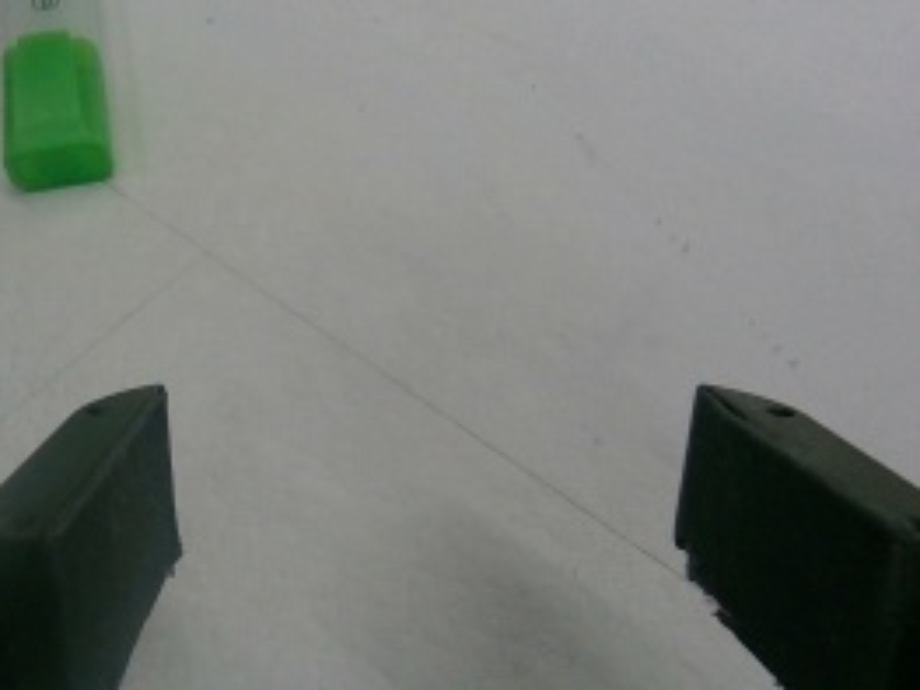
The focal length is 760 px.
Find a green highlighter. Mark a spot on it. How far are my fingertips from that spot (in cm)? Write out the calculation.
Where the fingertips would meet: at (419, 436), depth ≈ 11.2 cm
Green highlighter: at (57, 145), depth ≈ 17.3 cm
Ahead = object depth - fingertip depth = 17.3 - 11.2 = 6.1 cm
Right of the fingertips ≈ -7.7 cm
Down from the fingertips ≈ -6.3 cm
Distance = sqrt(ahead^2 + right^2 + down^2) = sqrt(6.1^2 + (-7.7)^2 + (-6.3)^2) = 11.7 cm
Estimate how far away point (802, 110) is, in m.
0.203
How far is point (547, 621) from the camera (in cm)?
13.1
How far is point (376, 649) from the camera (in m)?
0.128
